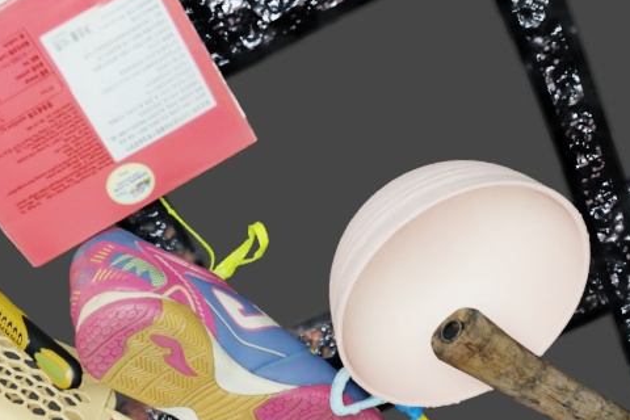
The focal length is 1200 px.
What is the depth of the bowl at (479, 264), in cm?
69.0
